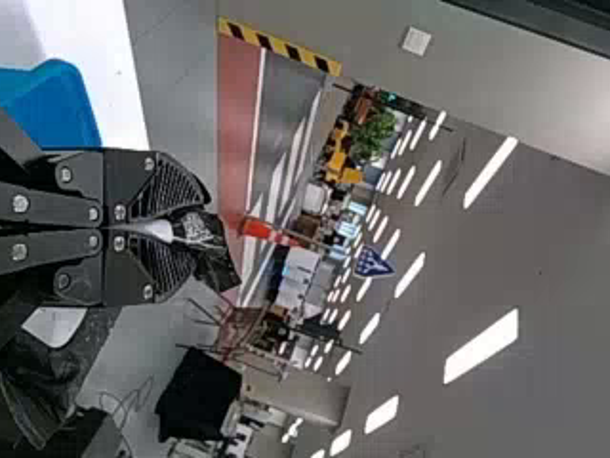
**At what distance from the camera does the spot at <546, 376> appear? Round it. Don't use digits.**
two hundred forty-eight centimetres

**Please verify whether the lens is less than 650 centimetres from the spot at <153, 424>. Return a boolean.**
true

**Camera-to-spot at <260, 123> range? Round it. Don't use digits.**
four hundred twenty-eight centimetres

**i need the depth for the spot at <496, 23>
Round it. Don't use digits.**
one hundred ninety-eight centimetres

